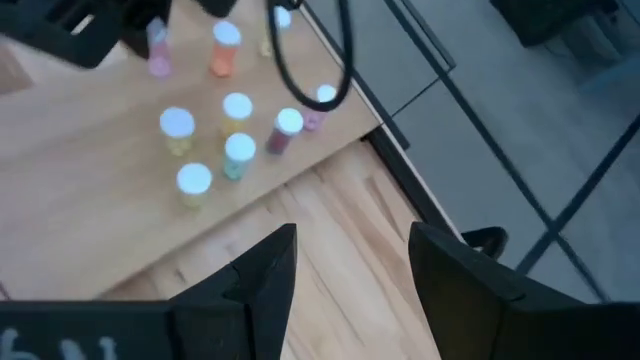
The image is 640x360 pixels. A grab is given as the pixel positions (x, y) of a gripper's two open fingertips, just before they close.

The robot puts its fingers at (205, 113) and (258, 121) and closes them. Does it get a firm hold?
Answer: Yes

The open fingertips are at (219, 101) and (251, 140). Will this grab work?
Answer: Yes

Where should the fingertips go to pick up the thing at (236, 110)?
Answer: [[209, 113], [255, 128]]

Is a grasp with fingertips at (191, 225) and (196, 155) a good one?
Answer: Yes

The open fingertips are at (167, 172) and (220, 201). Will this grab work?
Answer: Yes

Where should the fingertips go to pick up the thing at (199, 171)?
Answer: [[164, 186], [220, 191]]

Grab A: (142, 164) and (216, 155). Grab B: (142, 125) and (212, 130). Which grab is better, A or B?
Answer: B

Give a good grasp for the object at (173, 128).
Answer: [[149, 136], [205, 138]]

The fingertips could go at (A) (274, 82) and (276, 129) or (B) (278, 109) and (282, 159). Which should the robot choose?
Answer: B

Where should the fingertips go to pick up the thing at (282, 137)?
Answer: [[262, 121], [300, 146]]

